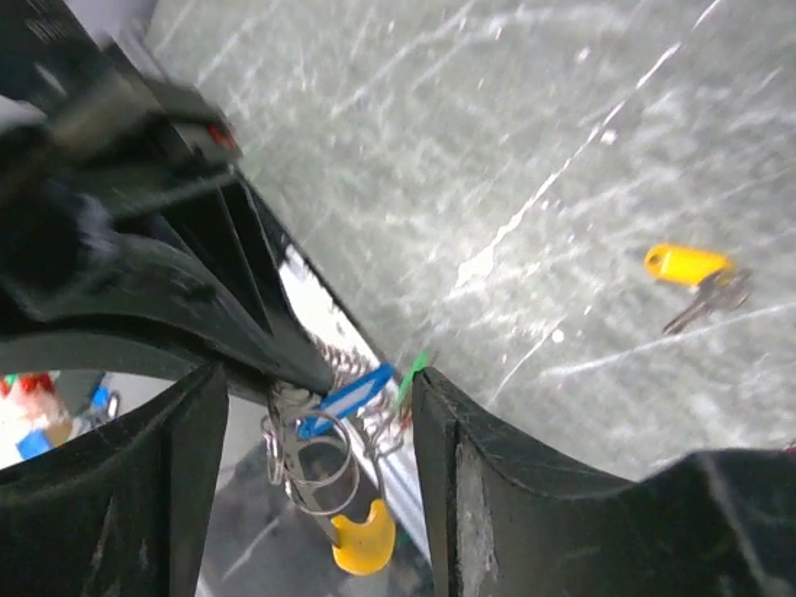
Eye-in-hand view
The real width of the yellow key near (672, 264) is roughly 2.3 cm.
The scene depth at the yellow key near (672, 264) is 36.3 cm.
